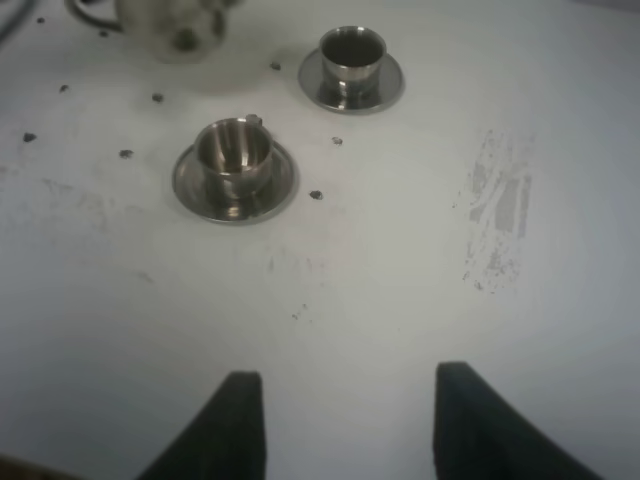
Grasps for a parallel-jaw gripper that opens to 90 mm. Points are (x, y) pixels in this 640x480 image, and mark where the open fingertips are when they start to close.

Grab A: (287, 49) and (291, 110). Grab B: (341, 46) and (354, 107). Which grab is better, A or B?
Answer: B

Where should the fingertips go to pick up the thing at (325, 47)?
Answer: [[306, 71], [394, 77]]

